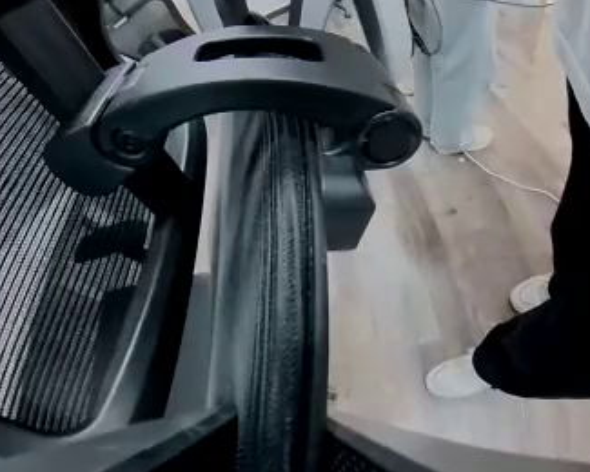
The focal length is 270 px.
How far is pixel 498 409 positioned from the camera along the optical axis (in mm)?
574

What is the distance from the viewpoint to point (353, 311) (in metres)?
0.866

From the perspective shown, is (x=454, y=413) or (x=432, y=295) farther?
(x=432, y=295)

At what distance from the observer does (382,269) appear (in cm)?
91.0

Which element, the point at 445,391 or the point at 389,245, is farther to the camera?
the point at 389,245

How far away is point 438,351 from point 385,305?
0.213m

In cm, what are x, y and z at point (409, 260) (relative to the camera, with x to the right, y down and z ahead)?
(38.7, 7.5, 89.9)

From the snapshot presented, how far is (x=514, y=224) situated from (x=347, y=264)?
613 millimetres

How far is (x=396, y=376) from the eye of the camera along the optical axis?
0.719 meters

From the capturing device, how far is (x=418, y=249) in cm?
90.8

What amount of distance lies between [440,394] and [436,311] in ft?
0.827

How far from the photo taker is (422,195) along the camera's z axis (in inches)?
39.71

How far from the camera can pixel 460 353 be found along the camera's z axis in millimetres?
702

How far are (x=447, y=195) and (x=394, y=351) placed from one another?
0.606 metres

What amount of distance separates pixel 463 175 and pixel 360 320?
697mm

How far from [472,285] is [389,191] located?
465mm

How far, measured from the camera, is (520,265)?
0.769 m

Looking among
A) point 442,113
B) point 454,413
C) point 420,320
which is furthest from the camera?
point 442,113

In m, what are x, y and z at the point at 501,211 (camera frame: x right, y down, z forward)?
(0.738, -0.110, 0.881)

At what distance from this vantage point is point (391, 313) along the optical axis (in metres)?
0.826

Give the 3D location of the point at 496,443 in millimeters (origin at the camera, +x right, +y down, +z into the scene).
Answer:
(561, 525, 520)

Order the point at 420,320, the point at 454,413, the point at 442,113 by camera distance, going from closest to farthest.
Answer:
the point at 454,413 < the point at 420,320 < the point at 442,113

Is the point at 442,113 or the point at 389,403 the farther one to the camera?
the point at 442,113
